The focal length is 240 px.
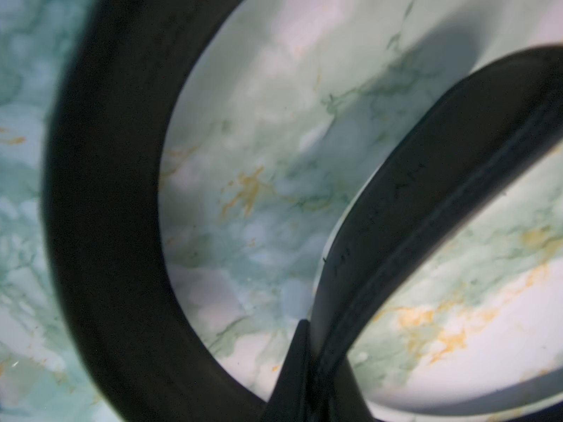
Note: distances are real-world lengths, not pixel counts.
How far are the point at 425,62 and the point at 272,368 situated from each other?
132 mm

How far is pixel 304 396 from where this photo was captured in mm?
66

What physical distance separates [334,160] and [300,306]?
2.34 inches

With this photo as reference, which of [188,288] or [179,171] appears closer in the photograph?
[179,171]

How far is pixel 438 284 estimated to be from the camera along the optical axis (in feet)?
0.28

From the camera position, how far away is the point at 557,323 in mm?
84

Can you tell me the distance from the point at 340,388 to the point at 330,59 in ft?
0.27

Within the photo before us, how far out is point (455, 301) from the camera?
0.09 m

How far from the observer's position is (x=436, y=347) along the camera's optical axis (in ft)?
0.32

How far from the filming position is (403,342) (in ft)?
0.33

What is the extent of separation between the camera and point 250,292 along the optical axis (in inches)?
3.99

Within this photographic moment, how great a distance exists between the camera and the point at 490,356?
96 millimetres

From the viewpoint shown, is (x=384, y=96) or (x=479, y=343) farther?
(x=479, y=343)

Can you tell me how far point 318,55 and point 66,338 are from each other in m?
0.16

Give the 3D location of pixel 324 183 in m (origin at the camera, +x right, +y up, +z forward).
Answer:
(0.015, 0.009, 0.077)

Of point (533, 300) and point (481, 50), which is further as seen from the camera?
point (533, 300)

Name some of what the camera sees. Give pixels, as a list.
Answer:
- black belt (107, 219)

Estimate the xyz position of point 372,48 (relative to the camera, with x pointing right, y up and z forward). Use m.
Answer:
(0.024, 0.041, 0.059)
